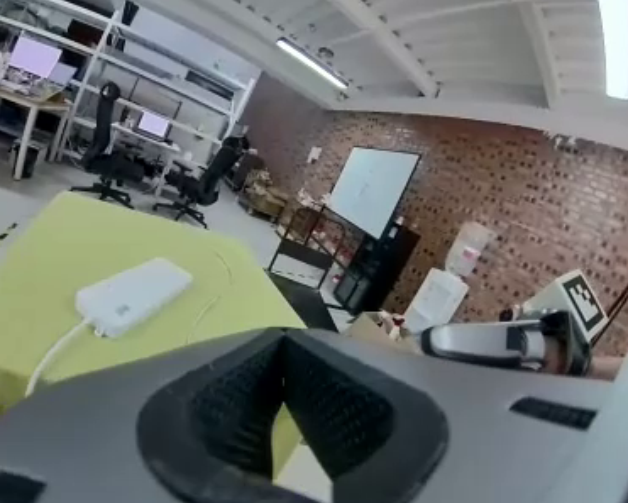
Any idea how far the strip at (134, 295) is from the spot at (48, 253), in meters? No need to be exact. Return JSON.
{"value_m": 0.20}
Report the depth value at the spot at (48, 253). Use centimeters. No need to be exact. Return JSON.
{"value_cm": 32}
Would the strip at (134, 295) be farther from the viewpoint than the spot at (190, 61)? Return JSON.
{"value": false}
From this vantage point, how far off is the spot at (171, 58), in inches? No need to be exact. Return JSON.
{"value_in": 100}
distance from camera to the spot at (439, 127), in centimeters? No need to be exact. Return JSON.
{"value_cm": 277}
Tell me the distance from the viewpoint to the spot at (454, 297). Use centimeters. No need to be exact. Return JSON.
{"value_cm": 219}
